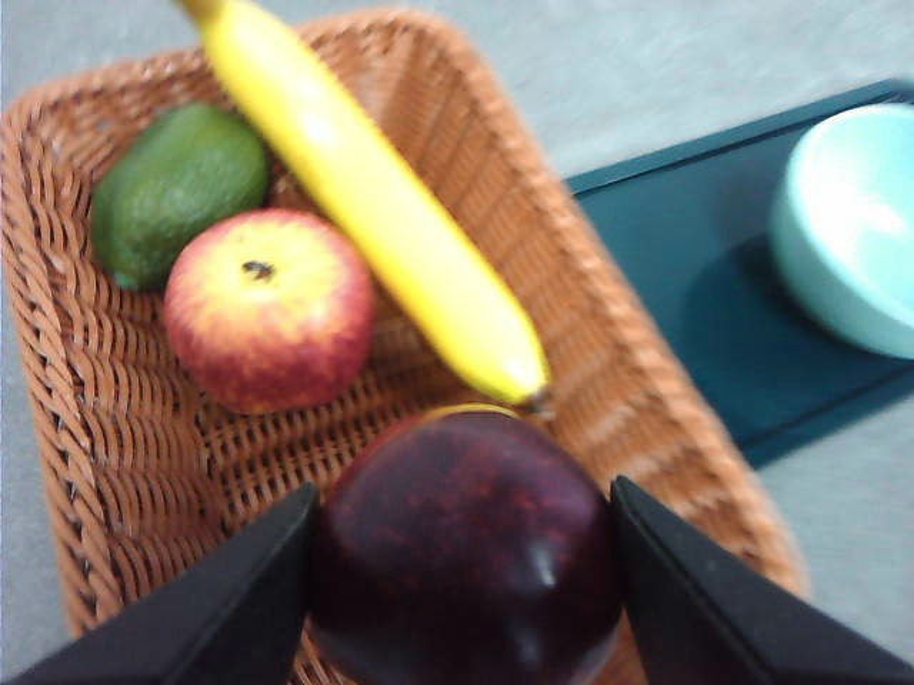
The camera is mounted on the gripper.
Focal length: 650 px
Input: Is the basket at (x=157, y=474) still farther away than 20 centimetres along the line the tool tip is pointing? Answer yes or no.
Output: no
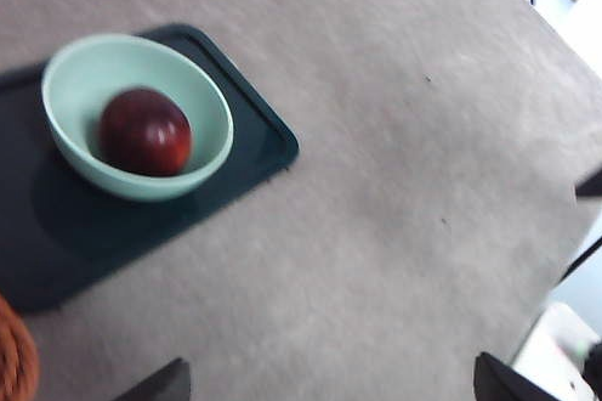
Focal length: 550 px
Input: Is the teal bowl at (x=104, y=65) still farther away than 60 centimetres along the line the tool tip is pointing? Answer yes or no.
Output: no
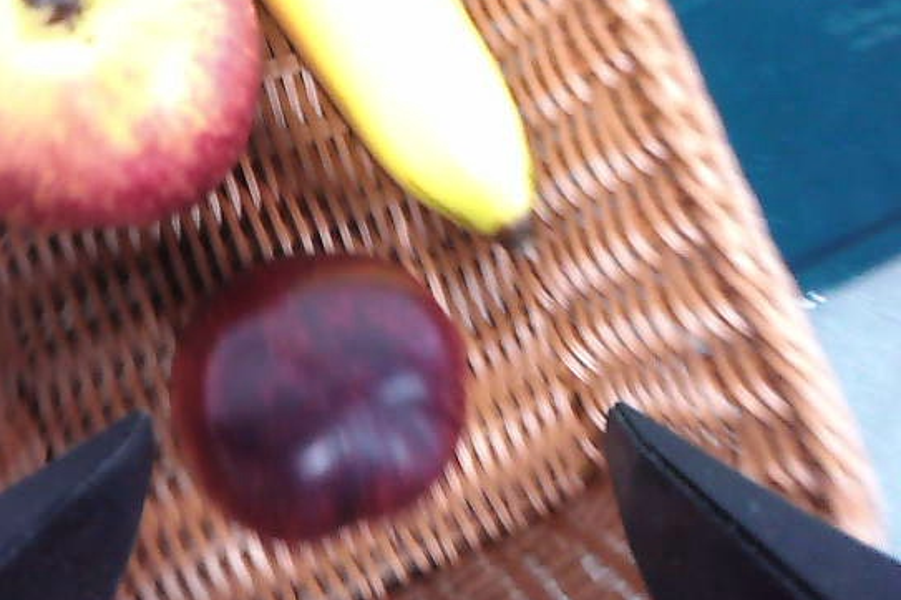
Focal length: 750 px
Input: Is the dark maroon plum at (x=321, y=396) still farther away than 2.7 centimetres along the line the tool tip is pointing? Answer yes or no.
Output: no
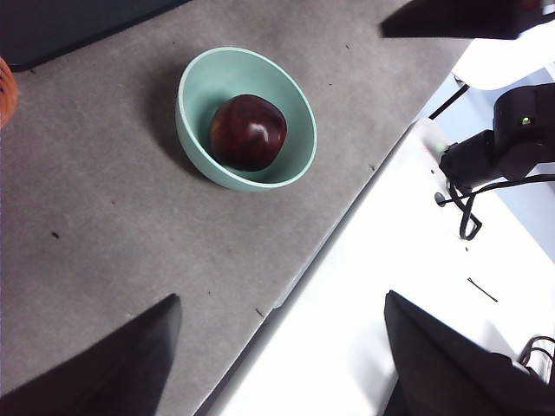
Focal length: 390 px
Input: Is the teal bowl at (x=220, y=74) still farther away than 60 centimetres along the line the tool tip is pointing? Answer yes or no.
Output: no
